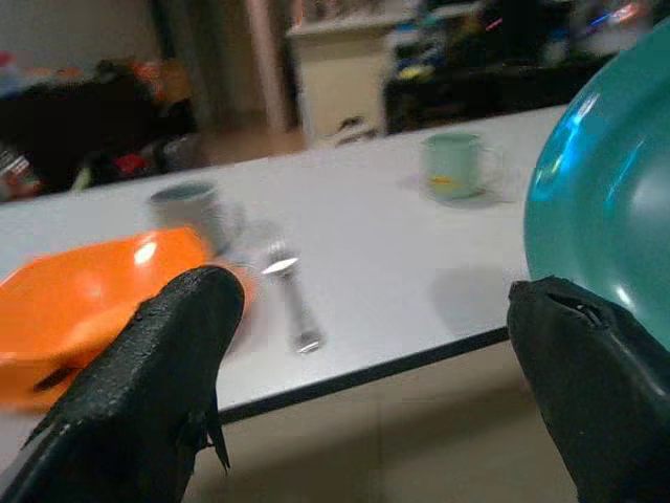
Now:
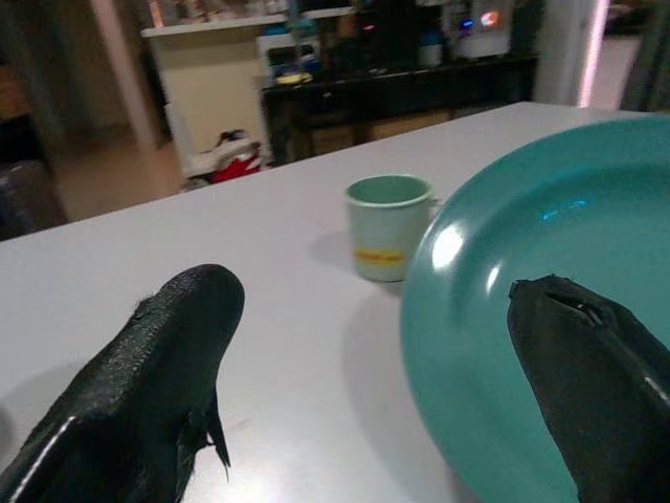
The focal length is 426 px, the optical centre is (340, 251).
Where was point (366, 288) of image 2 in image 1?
[431, 204]
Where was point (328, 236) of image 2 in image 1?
[414, 178]
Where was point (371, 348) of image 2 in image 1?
[425, 228]
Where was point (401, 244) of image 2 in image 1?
[456, 175]
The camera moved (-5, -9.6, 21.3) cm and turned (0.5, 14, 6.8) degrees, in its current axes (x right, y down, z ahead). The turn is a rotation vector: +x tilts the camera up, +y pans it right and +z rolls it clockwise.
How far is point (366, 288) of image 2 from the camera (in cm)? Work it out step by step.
In image 1: (431, 204)
Lens distortion: small
Corrected for the turn = (431, 204) rotated by (-0.5, -14, -6.8) degrees = (320, 205)
Parallax in y = 205 − 288 = -83 px
Pixels from centre = 205 − 251 = -46 px
Depth = (focal length × move down − pixels from centre × move ahead) ÷ parallax = (426 × (-9.6) − (-46) × 21.3) ÷ (-83) = (-4089.6 − (-979.8)) ÷ (-83) = -3109.8 ÷ (-83) = 37.5 cm
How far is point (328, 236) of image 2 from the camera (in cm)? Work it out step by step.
In image 1: (414, 178)
Lens distortion: small
Corrected for the turn = (414, 178) rotated by (-0.5, -14, -6.8) degrees = (301, 181)
Parallax in y = 181 − 236 = -55 px
Pixels from centre = 181 − 251 = -70 px
Depth = (focal length × move down − pixels from centre × move ahead) ÷ parallax = (426 × (-9.6) − (-70) × 21.3) ÷ (-55) = (-4089.6 − (-1491)) ÷ (-55) = -2598.6 ÷ (-55) = 47.2 cm
